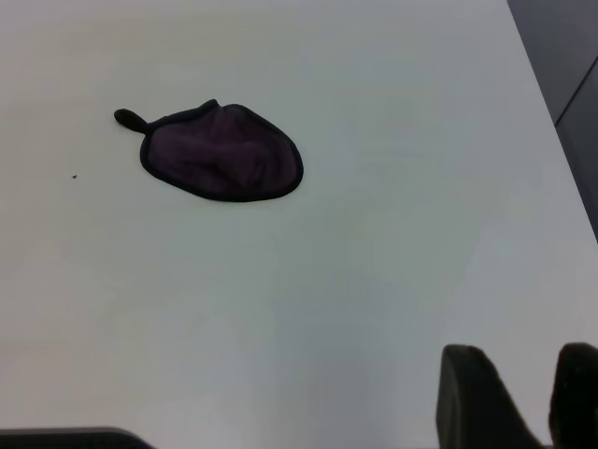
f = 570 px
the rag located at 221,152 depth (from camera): 568 mm
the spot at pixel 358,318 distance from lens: 505 mm
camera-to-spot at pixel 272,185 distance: 567 mm
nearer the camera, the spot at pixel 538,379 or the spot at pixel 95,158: The spot at pixel 538,379
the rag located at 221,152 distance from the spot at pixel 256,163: 36 mm
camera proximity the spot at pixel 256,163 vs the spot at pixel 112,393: The spot at pixel 112,393
